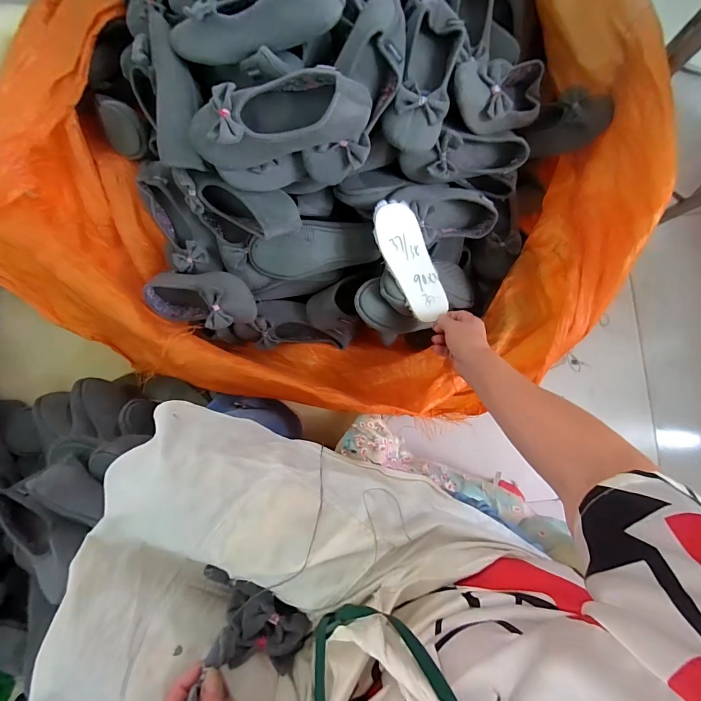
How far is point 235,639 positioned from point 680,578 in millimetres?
409

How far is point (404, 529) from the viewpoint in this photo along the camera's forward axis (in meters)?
0.379

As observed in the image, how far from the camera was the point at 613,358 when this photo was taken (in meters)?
0.838

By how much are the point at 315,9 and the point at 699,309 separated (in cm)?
111.0

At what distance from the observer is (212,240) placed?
0.679 meters

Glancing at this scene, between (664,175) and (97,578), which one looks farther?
(664,175)

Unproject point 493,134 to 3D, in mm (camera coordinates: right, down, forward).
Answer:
(241, -363, 621)

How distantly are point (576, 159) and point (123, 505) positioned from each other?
93.1 centimetres

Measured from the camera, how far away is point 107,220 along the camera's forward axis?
77.3 cm

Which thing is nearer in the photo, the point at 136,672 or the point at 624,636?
the point at 624,636

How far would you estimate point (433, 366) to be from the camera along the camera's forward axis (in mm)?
706

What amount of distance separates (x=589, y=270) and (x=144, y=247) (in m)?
0.822

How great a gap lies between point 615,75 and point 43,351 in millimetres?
1238

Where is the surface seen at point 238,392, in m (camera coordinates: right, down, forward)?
(-0.191, 0.071, 0.628)

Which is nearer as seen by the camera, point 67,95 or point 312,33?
point 312,33

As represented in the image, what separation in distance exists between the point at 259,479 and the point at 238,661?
0.644 feet

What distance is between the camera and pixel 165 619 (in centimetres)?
39.3

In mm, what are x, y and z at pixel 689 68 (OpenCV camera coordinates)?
(881, -733, 960)

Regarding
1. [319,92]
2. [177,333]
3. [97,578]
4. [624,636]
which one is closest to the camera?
[624,636]

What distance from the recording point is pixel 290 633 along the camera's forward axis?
15.85 inches

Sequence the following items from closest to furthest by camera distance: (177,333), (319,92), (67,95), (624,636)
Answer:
(624,636) < (319,92) < (177,333) < (67,95)

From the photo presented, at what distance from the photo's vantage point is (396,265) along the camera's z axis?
0.594 meters

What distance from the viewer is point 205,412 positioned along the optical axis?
18.98 inches
